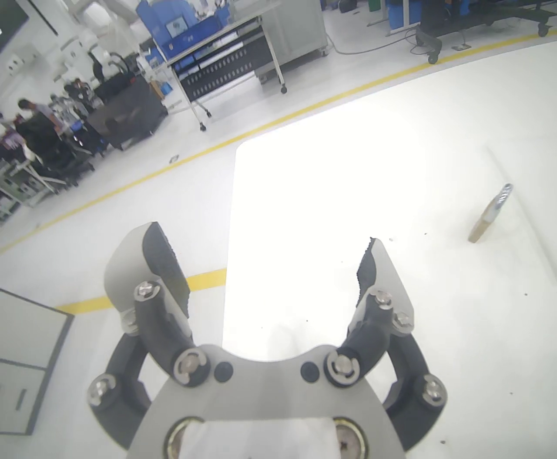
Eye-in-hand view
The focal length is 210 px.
Input: How much distance separates the camera from the spot at (110, 42)? Round it.
Output: 4.4 m
Input: Of the spot at (428, 69) and the spot at (227, 92), which has the smaller depth?
Output: The spot at (428, 69)
Input: What is the Euclidean distance between the spot at (428, 69) and the spot at (115, 62)? Round it.
Output: 3.8 m
